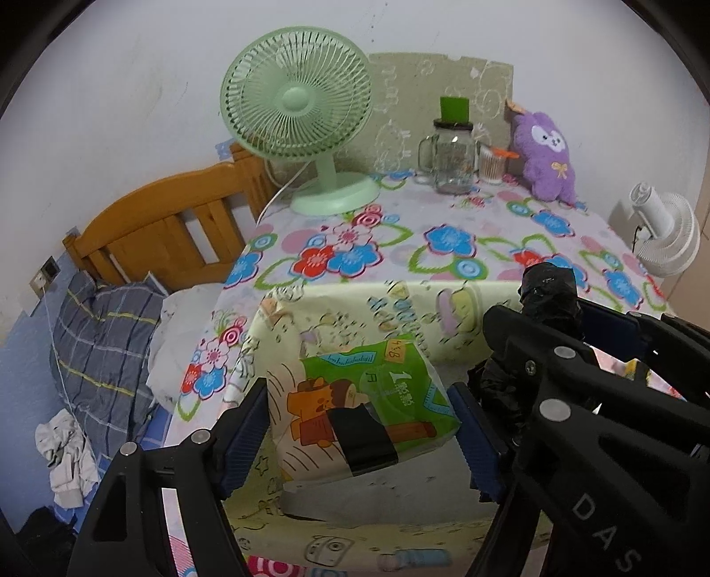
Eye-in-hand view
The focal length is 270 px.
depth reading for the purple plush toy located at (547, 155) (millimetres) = 385
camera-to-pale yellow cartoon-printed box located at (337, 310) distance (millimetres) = 184
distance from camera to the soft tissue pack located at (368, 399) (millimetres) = 101
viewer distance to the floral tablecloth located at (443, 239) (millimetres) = 363
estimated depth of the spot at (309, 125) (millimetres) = 302
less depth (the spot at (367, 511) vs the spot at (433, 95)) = spot at (367, 511)
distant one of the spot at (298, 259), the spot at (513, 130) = spot at (513, 130)
